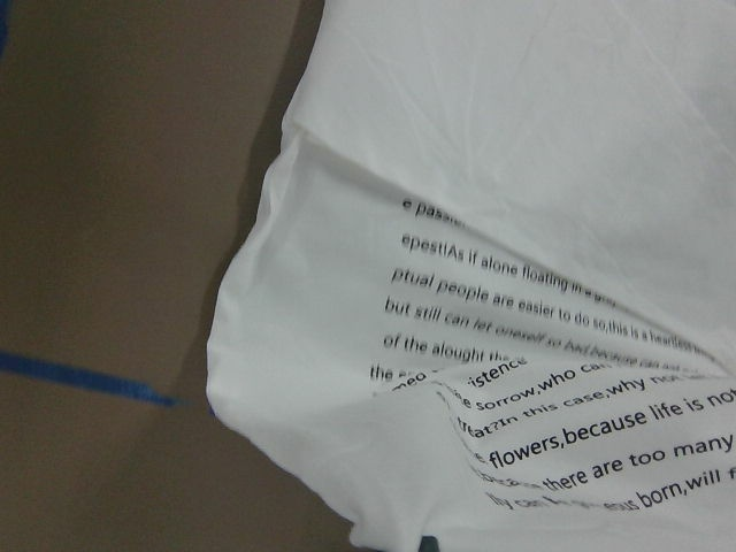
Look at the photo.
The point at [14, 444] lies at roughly 0.27 meters from the camera.
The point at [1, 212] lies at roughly 0.26 meters from the camera.
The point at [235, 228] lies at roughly 0.29 meters from the camera.
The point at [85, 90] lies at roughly 0.27 meters from the camera.
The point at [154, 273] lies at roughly 0.29 meters from the camera.
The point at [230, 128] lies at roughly 0.30 meters from the camera.
